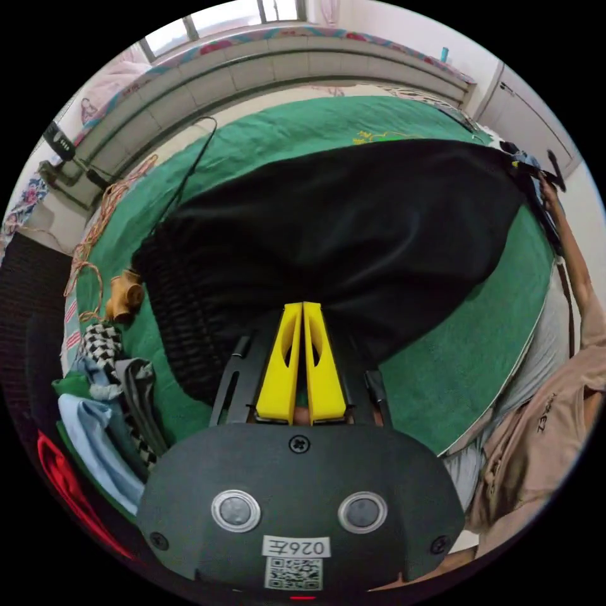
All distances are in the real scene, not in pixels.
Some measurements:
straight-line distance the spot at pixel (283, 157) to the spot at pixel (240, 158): 9.0 centimetres
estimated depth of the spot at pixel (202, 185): 26.7 centimetres
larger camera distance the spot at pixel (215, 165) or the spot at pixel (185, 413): the spot at pixel (215, 165)
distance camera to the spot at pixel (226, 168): 26.9 centimetres
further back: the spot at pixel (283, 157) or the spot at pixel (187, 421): the spot at pixel (283, 157)
